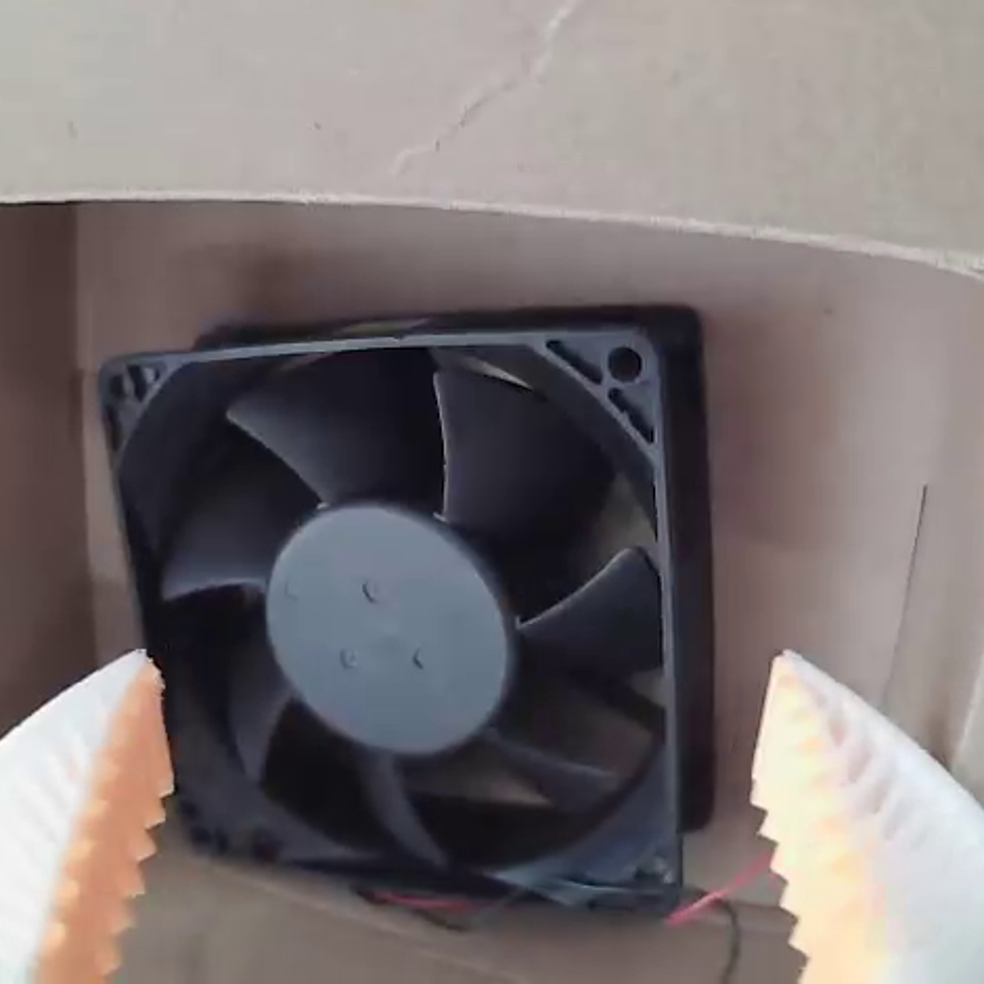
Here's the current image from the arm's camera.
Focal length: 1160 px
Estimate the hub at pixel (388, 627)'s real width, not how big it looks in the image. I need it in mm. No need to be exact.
41 millimetres
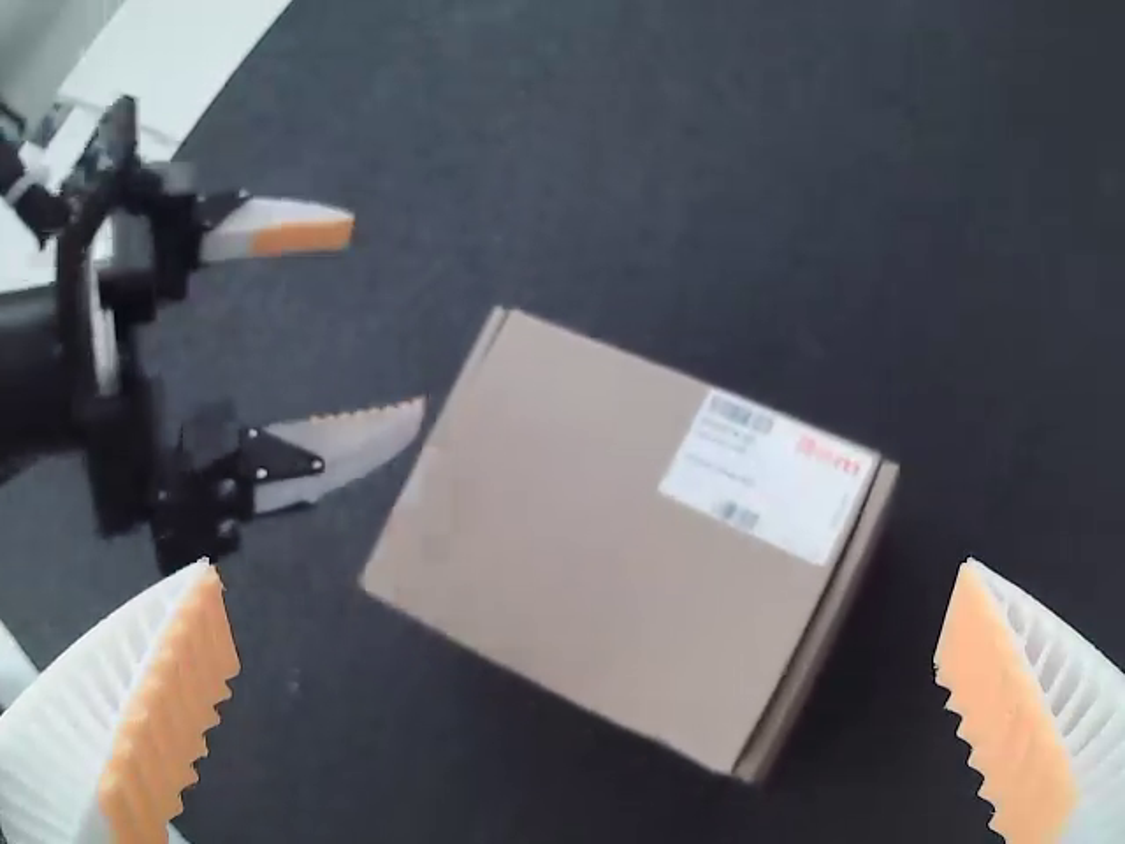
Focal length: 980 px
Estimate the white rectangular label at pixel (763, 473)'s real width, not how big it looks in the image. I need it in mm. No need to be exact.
45 millimetres
